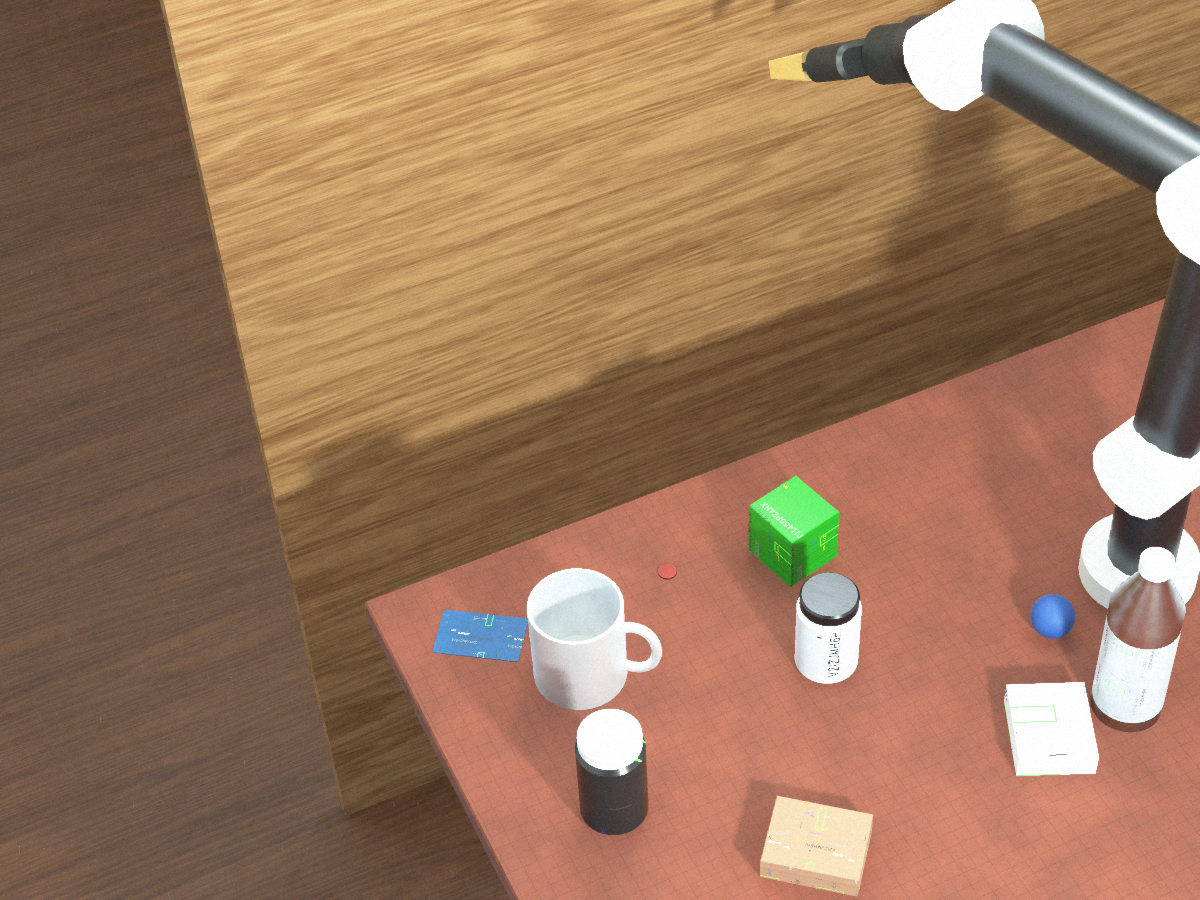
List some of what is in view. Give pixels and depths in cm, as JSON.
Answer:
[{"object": "ball", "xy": [1052, 616], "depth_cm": 214.6}]

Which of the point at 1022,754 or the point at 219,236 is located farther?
the point at 219,236

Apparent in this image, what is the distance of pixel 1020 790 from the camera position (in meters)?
2.06

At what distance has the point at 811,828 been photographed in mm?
2008

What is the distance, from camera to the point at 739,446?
2.85 meters

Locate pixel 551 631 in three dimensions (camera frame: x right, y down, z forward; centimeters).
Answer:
(-4.7, 17.6, 217.8)

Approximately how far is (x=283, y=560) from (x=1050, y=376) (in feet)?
4.40

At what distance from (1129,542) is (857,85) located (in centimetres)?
64.7

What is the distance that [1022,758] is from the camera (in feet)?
6.72

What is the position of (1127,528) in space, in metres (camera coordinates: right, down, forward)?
(0.504, 0.075, 2.140)

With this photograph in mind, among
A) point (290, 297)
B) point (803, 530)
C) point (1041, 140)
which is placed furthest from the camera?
point (1041, 140)

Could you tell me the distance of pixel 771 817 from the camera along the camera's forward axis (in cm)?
201.8

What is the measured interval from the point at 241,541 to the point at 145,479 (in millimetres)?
209

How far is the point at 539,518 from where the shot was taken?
9.089ft

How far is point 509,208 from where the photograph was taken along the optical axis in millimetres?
2398

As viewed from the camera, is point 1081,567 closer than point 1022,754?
No

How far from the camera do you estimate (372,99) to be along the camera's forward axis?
2219 millimetres

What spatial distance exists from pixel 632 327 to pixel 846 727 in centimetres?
66.8
